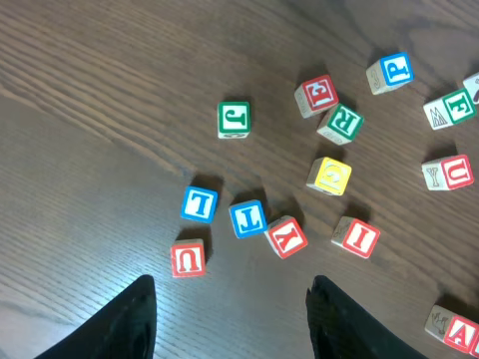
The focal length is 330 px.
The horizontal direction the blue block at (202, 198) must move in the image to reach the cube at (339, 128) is right.
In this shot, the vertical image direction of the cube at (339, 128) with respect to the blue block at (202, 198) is up.
